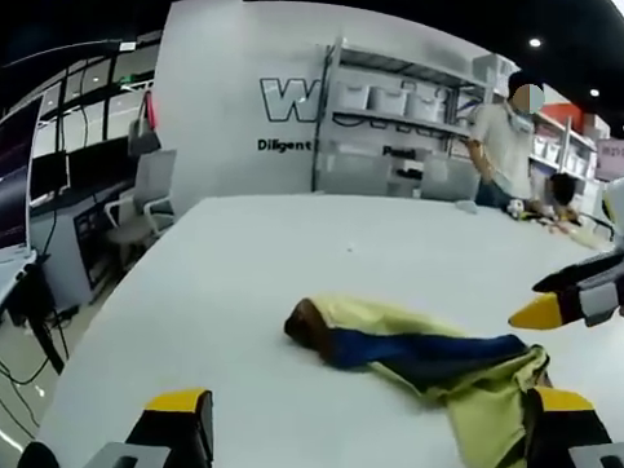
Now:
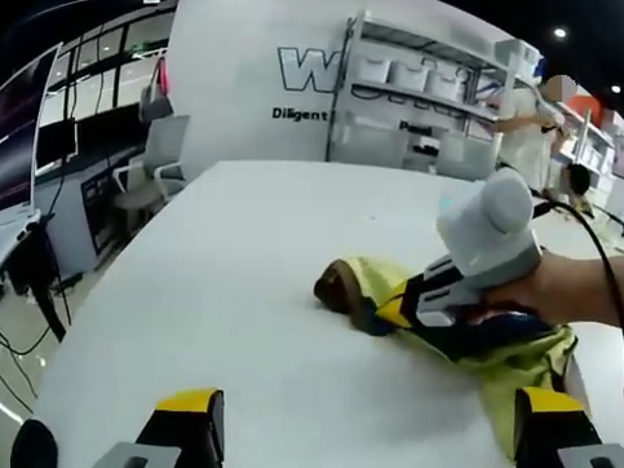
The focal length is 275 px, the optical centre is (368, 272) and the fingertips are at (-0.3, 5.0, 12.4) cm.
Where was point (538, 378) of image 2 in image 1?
[506, 400]
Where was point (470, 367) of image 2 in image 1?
[438, 395]
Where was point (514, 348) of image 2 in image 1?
[482, 372]
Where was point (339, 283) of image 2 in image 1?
[308, 321]
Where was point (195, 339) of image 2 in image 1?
[183, 372]
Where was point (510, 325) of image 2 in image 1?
[479, 350]
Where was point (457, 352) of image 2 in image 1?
[424, 381]
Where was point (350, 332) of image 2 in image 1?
[320, 367]
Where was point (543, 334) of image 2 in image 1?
[510, 356]
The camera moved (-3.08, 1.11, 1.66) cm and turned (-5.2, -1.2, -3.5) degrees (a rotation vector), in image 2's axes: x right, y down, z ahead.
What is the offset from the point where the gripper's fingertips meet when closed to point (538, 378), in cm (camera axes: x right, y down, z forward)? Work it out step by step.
In image 1: (506, 400)
Lens distortion: too large to triangulate
Estimated depth ≈ 22.8 cm
Right of the camera ≈ 17.4 cm
Down from the camera ≈ 10.9 cm
Offset = (right, down, depth) - fingertips = (17.4, 10.9, 22.8) - (-0.3, 5.0, 12.4) = (17.7, 5.9, 10.4) cm
Would the fingertips close on that exact spot? no
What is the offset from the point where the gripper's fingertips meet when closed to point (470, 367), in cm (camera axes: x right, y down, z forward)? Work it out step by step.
In image 1: (438, 395)
Lens distortion: too large to triangulate
Estimated depth ≈ 25.1 cm
Right of the camera ≈ 10.3 cm
Down from the camera ≈ 9.6 cm
Offset = (right, down, depth) - fingertips = (10.3, 9.6, 25.1) - (-0.3, 5.0, 12.4) = (10.6, 4.6, 12.7) cm
Would the fingertips close on that exact spot? no
